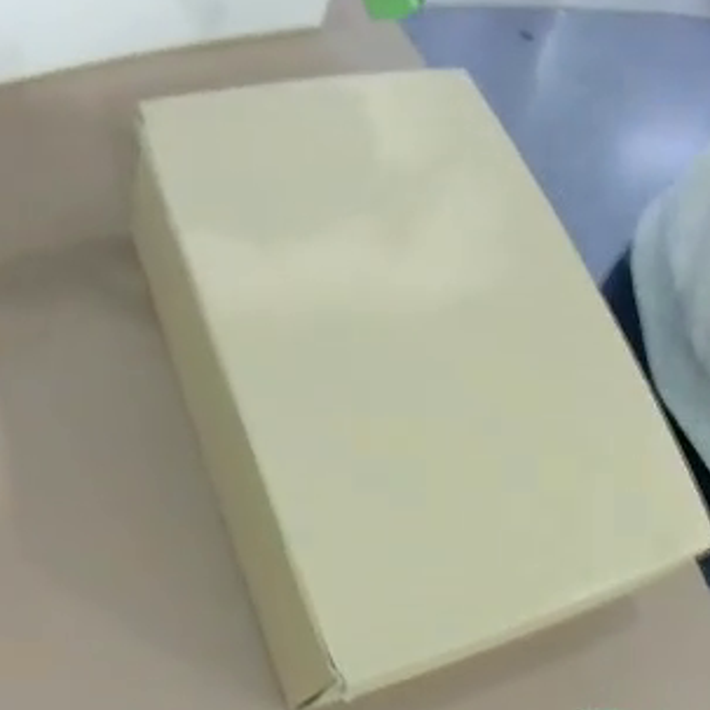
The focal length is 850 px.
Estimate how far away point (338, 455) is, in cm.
38.1
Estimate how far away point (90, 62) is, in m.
0.616
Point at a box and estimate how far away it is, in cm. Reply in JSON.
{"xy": [441, 453], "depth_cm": 38.8}
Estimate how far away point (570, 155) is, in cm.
203.4
